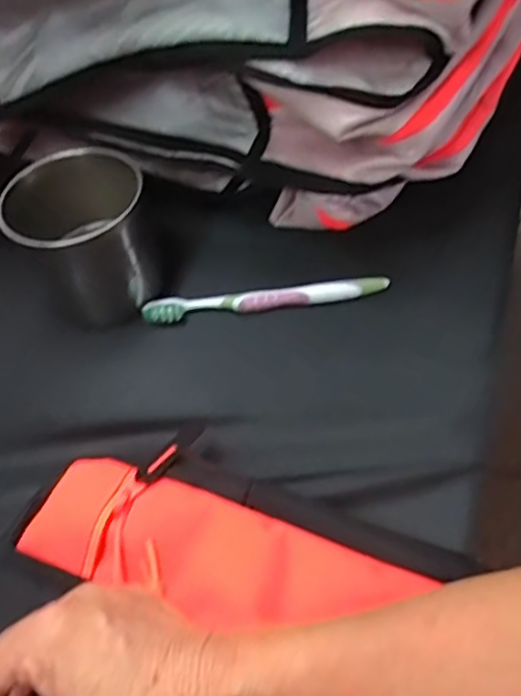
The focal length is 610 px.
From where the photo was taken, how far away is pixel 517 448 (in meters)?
1.175

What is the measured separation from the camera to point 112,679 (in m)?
0.250

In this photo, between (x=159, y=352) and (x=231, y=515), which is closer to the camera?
(x=231, y=515)

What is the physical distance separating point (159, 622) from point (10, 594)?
3.82 inches

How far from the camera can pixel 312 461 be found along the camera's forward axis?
0.384 m

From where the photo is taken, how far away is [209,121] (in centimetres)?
48.7

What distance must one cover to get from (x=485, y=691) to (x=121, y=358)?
0.317 metres

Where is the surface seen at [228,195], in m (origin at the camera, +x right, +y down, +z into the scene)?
(-0.028, -0.132, 0.529)

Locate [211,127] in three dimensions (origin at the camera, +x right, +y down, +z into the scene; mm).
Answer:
(-39, -176, 489)

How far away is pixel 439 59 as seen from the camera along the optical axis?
38.9 centimetres

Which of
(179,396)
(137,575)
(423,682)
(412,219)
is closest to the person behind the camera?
(423,682)

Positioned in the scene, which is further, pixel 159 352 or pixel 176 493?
pixel 159 352

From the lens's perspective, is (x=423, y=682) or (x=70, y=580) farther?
(x=70, y=580)

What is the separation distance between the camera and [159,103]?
0.494 meters

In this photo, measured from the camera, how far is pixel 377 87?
1.274 ft

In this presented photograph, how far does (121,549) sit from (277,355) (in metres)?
0.179

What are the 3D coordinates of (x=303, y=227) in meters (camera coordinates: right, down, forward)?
(0.036, -0.101, 0.509)

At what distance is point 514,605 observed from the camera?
26.7 cm

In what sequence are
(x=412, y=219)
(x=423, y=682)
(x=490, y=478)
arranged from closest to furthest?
1. (x=423, y=682)
2. (x=412, y=219)
3. (x=490, y=478)

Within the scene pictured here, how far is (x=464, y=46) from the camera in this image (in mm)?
382

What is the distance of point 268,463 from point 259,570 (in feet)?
0.260

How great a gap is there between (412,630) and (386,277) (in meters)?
0.269

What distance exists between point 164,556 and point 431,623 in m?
0.142
